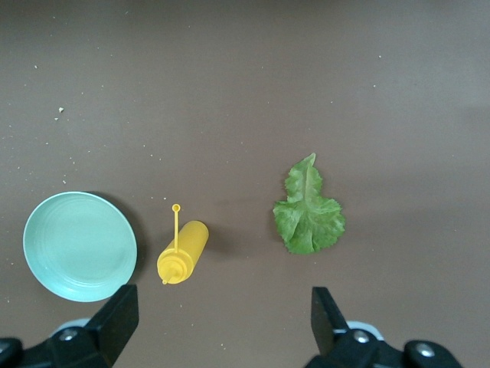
What would a ruler say the ruffled green lettuce leaf is, lengthwise?
(A) 9.8 inches
(B) 5.5 inches
B
Do you think the yellow squeeze bottle or the ruffled green lettuce leaf is closer to the camera?
(A) the ruffled green lettuce leaf
(B) the yellow squeeze bottle
B
The ruffled green lettuce leaf width?
(A) 8.5 inches
(B) 2.4 inches
(C) 5.6 inches
(D) 3.7 inches
D
What is the distance between the camera and the mint-green plate?
(A) 20.7 inches
(B) 33.6 inches
(C) 12.7 inches
(D) 7.8 inches
A
